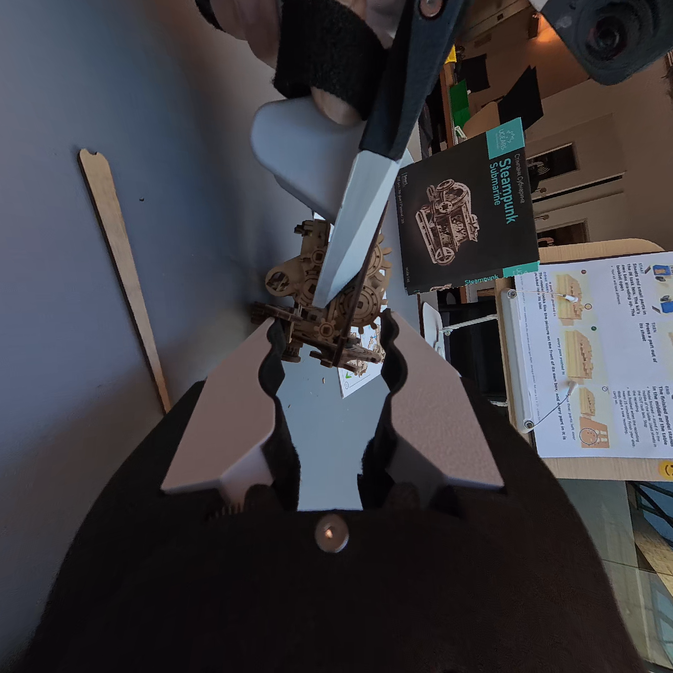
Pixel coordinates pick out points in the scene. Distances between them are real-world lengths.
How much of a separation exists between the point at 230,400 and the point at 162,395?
0.053m

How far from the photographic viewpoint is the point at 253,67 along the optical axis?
18.8 cm

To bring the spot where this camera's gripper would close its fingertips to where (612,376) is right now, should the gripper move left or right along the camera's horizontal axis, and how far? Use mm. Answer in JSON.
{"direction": "right", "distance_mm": 392}

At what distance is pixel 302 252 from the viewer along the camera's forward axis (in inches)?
5.39

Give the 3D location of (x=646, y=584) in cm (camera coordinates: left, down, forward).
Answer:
(-329.4, 263.1, 300.0)

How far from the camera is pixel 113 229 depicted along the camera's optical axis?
10.8 cm

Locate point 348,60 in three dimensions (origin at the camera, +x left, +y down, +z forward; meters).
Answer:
(-0.004, -0.086, 0.088)

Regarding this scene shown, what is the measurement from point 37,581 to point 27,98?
5.94 inches

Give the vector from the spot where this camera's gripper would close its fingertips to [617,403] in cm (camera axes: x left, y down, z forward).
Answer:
(-39.3, 10.7, 24.1)

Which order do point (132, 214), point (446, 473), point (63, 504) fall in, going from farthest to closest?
1. point (132, 214)
2. point (63, 504)
3. point (446, 473)

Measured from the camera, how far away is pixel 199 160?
5.74 inches

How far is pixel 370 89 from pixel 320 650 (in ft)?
0.452

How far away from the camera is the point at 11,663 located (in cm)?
7.7

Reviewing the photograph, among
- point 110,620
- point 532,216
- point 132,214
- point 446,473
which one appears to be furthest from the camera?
point 532,216

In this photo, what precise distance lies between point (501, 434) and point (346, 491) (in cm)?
19.3

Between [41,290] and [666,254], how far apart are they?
0.658 m

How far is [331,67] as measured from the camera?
0.088m

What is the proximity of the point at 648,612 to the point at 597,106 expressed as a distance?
6.017 metres

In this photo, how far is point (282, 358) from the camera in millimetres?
146

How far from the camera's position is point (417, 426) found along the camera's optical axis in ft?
0.245

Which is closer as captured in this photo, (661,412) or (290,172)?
(290,172)

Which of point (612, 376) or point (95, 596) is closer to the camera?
point (95, 596)

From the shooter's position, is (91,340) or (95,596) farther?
(91,340)

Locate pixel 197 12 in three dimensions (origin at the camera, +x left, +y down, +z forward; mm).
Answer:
(76, -177, 154)

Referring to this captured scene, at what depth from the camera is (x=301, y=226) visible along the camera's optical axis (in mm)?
138

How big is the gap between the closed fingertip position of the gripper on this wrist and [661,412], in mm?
510

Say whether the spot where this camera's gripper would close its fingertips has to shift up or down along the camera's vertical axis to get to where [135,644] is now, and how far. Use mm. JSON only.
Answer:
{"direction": "down", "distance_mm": 55}
